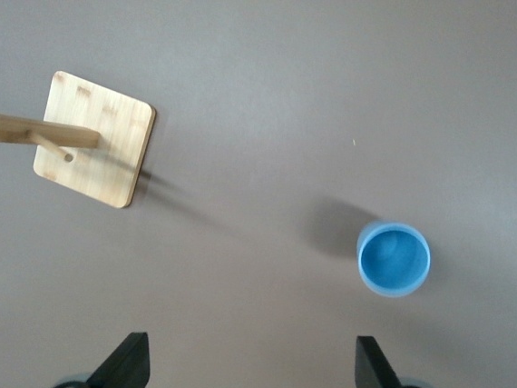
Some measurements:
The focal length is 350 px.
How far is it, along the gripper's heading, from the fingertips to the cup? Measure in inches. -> 12.3 inches or so.
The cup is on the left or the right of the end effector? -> Looks like right.
